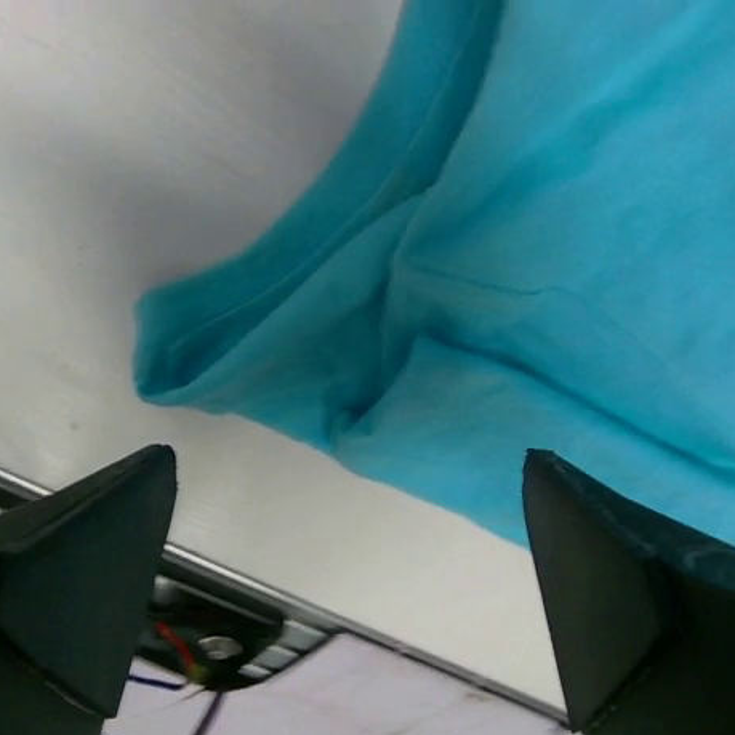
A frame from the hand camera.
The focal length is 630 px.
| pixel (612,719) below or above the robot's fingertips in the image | Below. |
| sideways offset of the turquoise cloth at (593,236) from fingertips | Right by 2.7 inches. |
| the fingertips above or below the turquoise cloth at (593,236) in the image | Below. |
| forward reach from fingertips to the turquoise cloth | 2.5 inches. |
